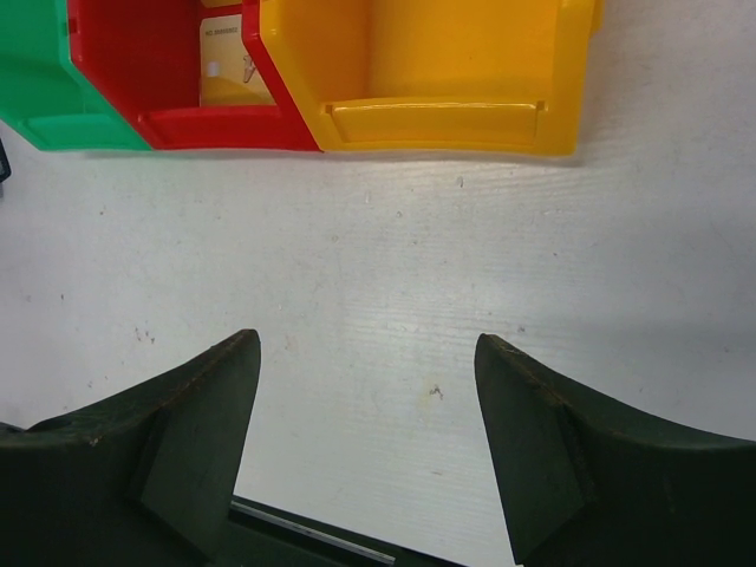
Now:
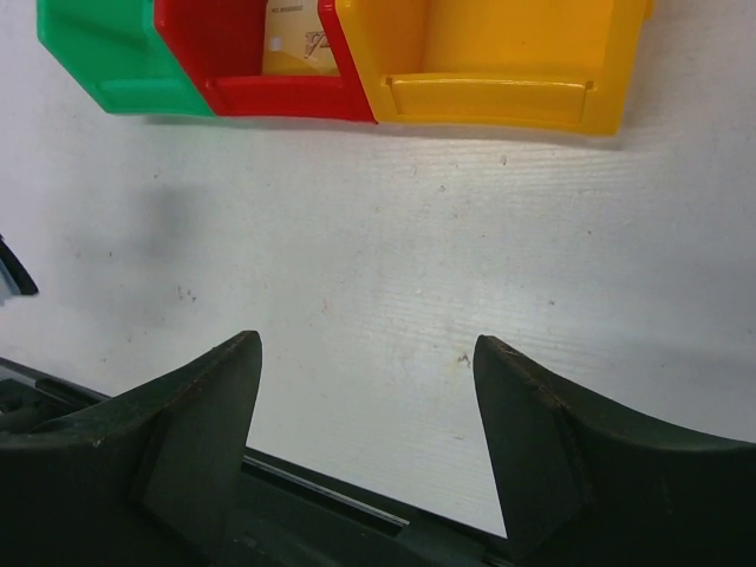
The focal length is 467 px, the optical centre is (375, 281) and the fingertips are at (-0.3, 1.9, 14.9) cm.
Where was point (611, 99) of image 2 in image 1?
[564, 118]
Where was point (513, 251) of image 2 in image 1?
[477, 277]
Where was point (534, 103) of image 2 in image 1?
[484, 126]
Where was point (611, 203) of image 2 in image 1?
[575, 222]
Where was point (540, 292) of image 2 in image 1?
[509, 318]
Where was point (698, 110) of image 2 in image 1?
[657, 121]
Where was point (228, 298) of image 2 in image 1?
[188, 337]
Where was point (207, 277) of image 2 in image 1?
[164, 316]
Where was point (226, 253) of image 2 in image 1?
[181, 291]
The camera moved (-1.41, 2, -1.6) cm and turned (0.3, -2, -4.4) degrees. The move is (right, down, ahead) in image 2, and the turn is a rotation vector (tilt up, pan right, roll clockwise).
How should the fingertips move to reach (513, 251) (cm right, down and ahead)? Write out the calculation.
Same point in image 1: (477, 277)
Lens distortion: small
With the camera's turn undone = (477, 277) rotated by (-0.3, 2, 4.4) degrees = (494, 288)
Disparity in y = 288 - 251 = 37 px
Pixels from centre = 288 - 281 = 7 px
Depth = (focal length * move down - pixels from centre * move ahead) / disparity = (467 * 2 - 7 * (-1.6)) / 37 = (934 - (-11.2)) / 37 = 945.2 / 37 = 25.5 cm
Right of the camera = (x - centre x) * depth / focal length = (513 - 375) * 25.5 / 467 = 7.5 cm
Down from the camera = (y - centre y) * depth / focal length = (251 - 281) * 25.5 / 467 = -1.6 cm
Offset = (right, down, depth) - fingertips = (7.5, -1.6, 25.5) - (-0.3, 1.9, 14.9) = (7.8, -3.5, 10.6) cm
Between the fingers? no
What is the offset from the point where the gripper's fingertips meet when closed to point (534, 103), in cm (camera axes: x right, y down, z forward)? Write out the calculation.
Same point in image 1: (484, 126)
Lens distortion: small
With the camera's turn undone = (484, 126) rotated by (-0.3, 2, 4.4) degrees = (513, 137)
Disparity in y = 137 - 103 = 34 px
Pixels from centre = 137 - 281 = -144 px
Depth = (focal length * move down - pixels from centre * move ahead) / disparity = (467 * 2 - (-144) * (-1.6)) / 34 = (934 - 230.4) / 34 = 703.6 / 34 = 20.7 cm
Right of the camera = (x - centre x) * depth / focal length = (534 - 375) * 20.7 / 467 = 7.0 cm
Down from the camera = (y - centre y) * depth / focal length = (103 - 281) * 20.7 / 467 = -7.9 cm
Offset = (right, down, depth) - fingertips = (7.0, -7.9, 20.7) - (-0.3, 1.9, 14.9) = (7.3, -9.8, 5.8) cm
Between the fingers? no
